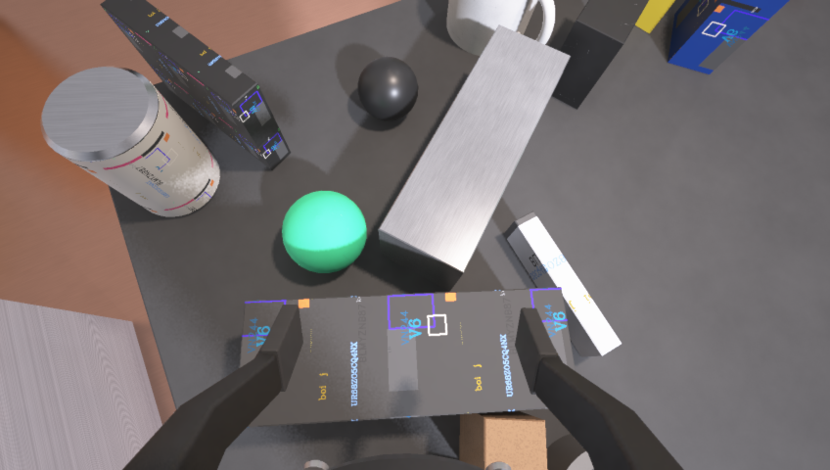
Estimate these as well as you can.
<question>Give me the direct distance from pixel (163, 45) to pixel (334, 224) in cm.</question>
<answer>~18.1 centimetres</answer>
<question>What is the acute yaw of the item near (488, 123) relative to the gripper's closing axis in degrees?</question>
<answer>~63 deg</answer>
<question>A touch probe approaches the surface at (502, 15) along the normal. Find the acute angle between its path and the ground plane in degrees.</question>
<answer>~1 deg</answer>
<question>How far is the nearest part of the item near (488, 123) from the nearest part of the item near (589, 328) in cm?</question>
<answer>~2.0 centimetres</answer>
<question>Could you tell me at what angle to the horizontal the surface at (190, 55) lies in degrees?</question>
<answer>~0 deg</answer>
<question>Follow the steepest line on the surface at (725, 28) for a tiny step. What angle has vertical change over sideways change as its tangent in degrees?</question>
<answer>~90 deg</answer>
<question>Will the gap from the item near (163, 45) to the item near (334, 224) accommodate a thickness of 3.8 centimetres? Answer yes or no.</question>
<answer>yes</answer>
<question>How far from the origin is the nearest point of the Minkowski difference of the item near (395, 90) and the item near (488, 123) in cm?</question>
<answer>~4.0 centimetres</answer>
